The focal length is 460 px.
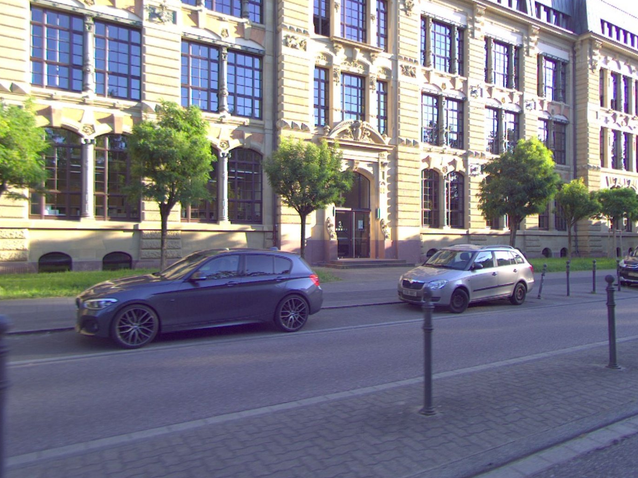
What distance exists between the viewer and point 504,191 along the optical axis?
2147 cm

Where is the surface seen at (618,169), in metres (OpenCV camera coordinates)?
(24.58, -5.50, 37.11)

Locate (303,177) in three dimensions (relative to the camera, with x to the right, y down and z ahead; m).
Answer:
(-0.54, -2.06, 15.93)

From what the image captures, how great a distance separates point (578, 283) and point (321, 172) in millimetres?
9666

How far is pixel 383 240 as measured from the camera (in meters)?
24.7

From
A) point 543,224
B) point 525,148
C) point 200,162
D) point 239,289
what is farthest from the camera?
point 543,224

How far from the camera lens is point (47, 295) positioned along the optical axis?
11302 mm

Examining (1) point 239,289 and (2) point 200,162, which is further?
(2) point 200,162

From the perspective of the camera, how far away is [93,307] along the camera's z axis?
6.78 metres

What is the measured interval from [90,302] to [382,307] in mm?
6100

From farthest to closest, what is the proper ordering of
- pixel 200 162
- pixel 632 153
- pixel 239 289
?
pixel 632 153, pixel 200 162, pixel 239 289

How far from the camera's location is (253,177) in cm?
2662

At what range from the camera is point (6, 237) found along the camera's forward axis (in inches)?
662

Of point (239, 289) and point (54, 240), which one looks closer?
point (239, 289)

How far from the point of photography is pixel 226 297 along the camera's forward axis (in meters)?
7.68

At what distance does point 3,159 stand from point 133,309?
24.5 ft

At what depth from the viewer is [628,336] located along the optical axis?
694 centimetres

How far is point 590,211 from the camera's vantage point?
28.6m

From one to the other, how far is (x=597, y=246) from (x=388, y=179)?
2036 cm

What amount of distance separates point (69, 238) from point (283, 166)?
29.8 ft

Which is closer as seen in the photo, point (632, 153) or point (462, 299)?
point (462, 299)

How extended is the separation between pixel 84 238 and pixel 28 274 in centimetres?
395

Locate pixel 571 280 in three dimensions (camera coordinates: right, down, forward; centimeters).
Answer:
(908, 146, 1638)
